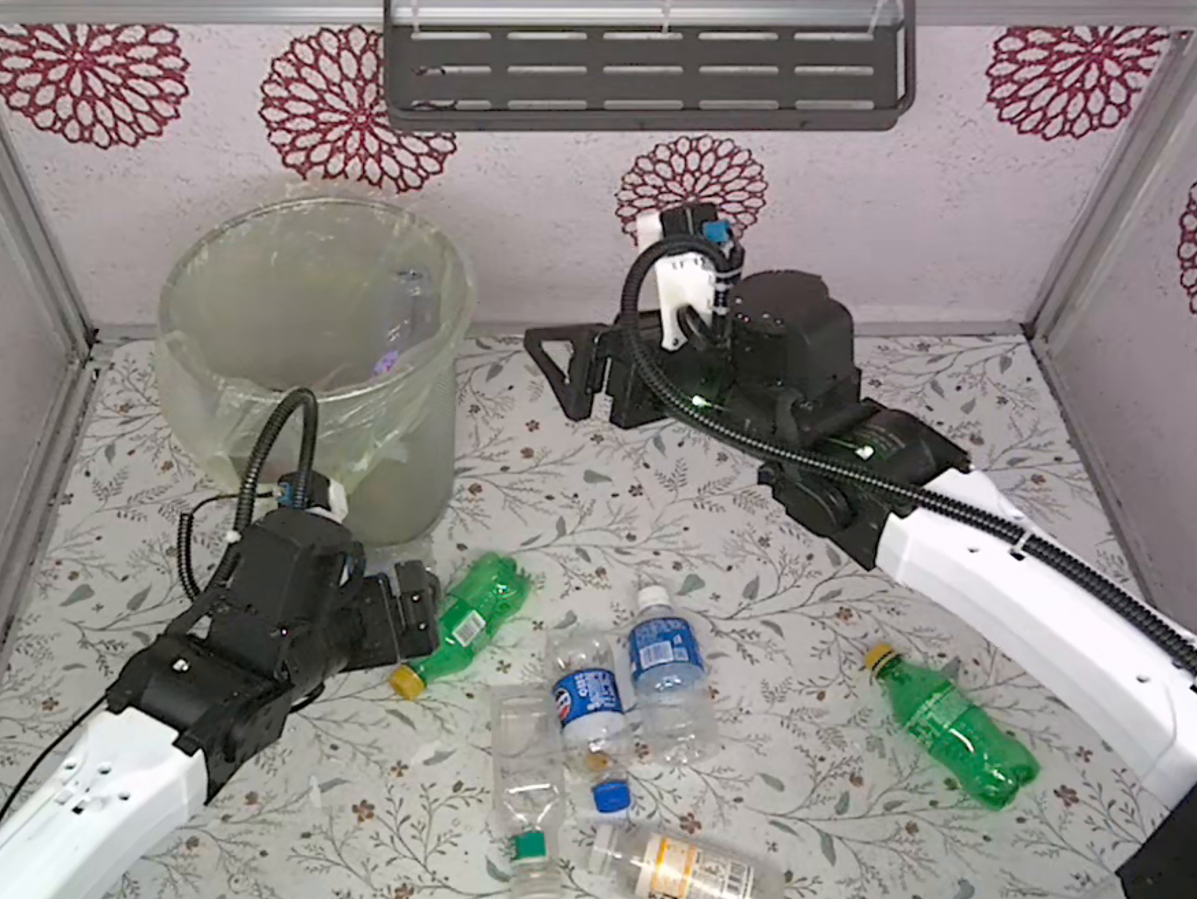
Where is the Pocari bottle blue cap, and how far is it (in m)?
(585, 687), 0.880 m
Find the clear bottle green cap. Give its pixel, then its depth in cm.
(529, 711), 88.2 cm
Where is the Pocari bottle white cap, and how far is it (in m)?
(669, 711), 0.934 m
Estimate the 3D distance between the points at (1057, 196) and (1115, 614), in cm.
81.2
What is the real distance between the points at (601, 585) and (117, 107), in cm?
69.5
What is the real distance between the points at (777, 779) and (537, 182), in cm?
66.1
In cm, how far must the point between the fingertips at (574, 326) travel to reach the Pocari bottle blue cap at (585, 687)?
32.4
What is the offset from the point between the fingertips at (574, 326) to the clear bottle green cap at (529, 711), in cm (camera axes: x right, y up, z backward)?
-3.2, -32.0, -12.6
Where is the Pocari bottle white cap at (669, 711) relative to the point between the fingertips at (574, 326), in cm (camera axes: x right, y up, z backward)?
9.7, -33.5, -17.8
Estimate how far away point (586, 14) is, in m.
0.938
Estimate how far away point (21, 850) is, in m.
0.473
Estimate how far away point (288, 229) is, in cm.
96.0
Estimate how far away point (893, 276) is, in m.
1.236
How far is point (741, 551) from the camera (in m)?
1.043
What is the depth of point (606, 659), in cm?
94.9
